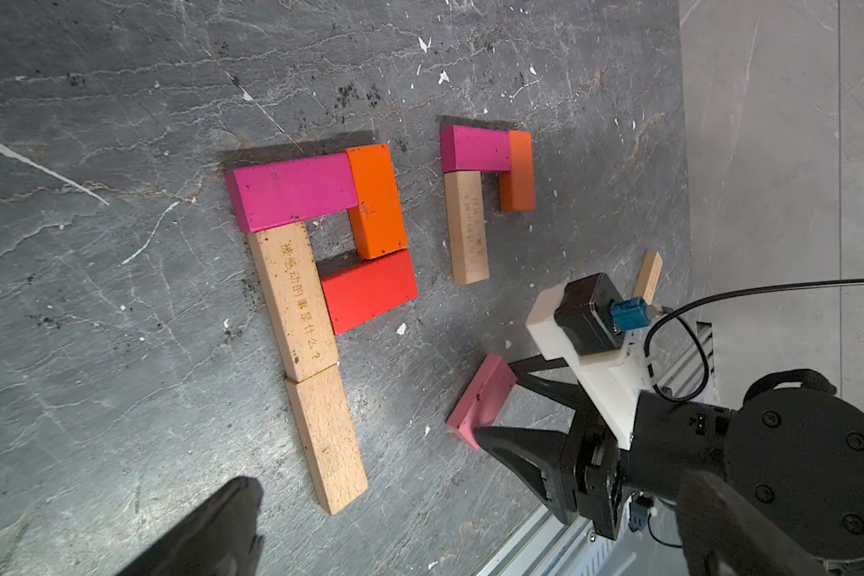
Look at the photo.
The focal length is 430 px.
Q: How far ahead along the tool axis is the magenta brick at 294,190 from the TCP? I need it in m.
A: About 0.144 meters
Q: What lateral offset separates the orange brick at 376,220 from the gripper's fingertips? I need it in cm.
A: Left by 5.4 centimeters
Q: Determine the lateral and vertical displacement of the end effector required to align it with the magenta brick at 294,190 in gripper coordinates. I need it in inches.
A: Left by 3.4 inches / up by 0.8 inches
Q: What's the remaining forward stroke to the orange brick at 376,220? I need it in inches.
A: About 6.7 inches
